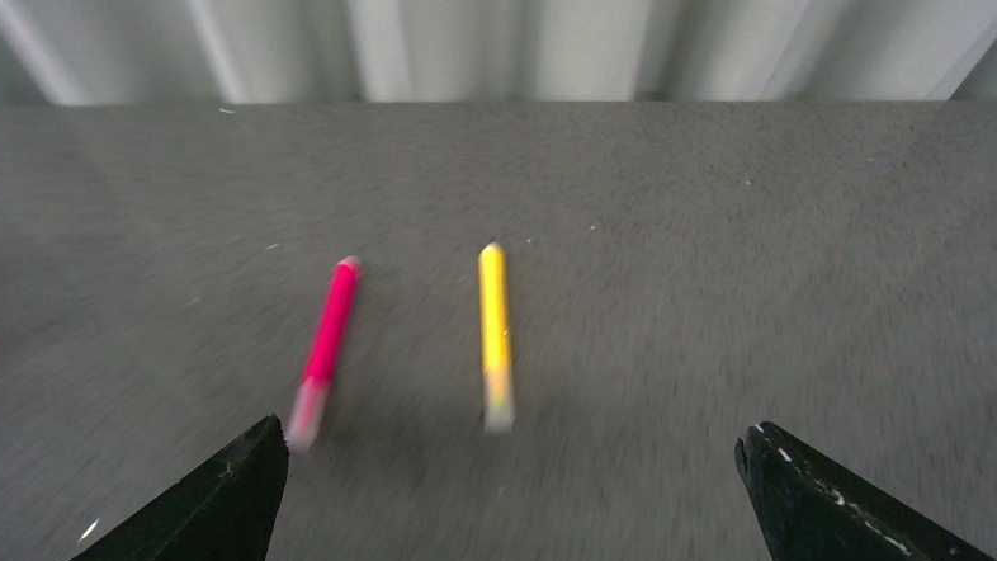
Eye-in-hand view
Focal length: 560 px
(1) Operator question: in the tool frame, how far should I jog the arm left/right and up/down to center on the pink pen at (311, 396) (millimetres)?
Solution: 96 millimetres left, 138 millimetres down
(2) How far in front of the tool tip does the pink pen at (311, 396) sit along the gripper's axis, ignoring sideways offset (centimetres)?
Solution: 17.8 centimetres
